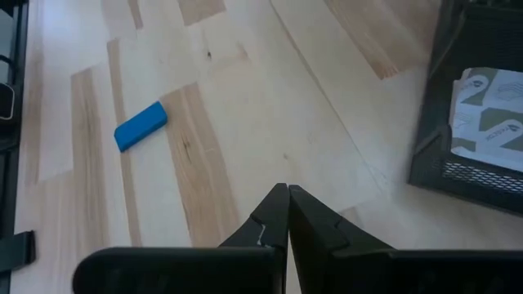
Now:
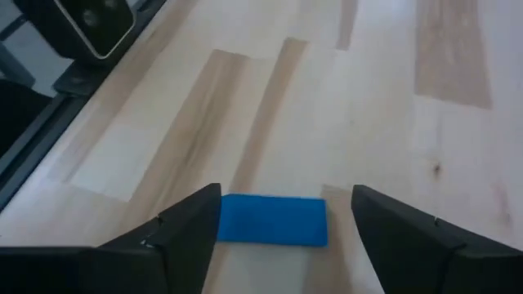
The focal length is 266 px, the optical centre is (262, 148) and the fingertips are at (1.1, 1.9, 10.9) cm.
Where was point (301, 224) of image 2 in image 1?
[153, 118]
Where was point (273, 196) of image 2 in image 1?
[135, 114]
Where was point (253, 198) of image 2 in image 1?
[128, 122]
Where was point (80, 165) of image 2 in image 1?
[38, 172]
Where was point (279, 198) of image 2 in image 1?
[138, 113]
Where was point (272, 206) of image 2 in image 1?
[137, 118]
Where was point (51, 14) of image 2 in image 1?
out of view
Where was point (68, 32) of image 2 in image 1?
out of view
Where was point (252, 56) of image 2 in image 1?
[93, 64]
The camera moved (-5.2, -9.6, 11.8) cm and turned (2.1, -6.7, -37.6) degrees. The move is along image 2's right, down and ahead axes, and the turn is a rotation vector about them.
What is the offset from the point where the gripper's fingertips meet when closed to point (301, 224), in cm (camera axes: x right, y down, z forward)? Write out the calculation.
Match in image 1: (153, 118)
Lens distortion: small
Corrected for the turn = (153, 118) rotated by (-2.1, 6.7, 37.6) degrees = (222, 80)
Shift in y = 80 - 224 = -144 px
Pixels from centre = 80 - 148 = -68 px
Depth = (focal length × move down - pixels from centre × move ahead) / shift = (266 × (-9.6) - (-68) × 11.8) / (-144) = (-2553.6 - (-802.4)) / (-144) = -1751.2 / (-144) = 12.2 cm
Right of the camera = (x - centre x) × depth / focal length = (301 - 262) × 12.2 / 266 = 1.8 cm
Down from the camera = (y - centre y) × depth / focal length = (224 - 148) × 12.2 / 266 = 3.5 cm
Offset = (right, down, depth) - fingertips = (1.8, 3.5, 12.2) - (1.1, 1.9, 10.9) = (0.7, 1.6, 1.3) cm
Between the fingers? no
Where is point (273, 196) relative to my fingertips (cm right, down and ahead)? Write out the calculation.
Match in image 1: (135, 114)
Lens distortion: small
Corrected for the turn = (135, 114) rotated by (-2.1, 6.7, 37.6) degrees = (211, 67)
Shift in y = 67 - 196 = -129 px
Pixels from centre = 67 - 148 = -81 px
Depth = (focal length × move down - pixels from centre × move ahead) / shift = (266 × (-9.6) - (-81) × 11.8) / (-129) = (-2553.6 - (-955.8)) / (-129) = -1597.8 / (-129) = 12.4 cm
Right of the camera = (x - centre x) × depth / focal length = (273 - 262) × 12.4 / 266 = 0.5 cm
Down from the camera = (y - centre y) × depth / focal length = (196 - 148) × 12.4 / 266 = 2.2 cm
Offset = (right, down, depth) - fingertips = (0.5, 2.2, 12.4) - (1.1, 1.9, 10.9) = (-0.6, 0.3, 1.5) cm
Between the fingers? maybe
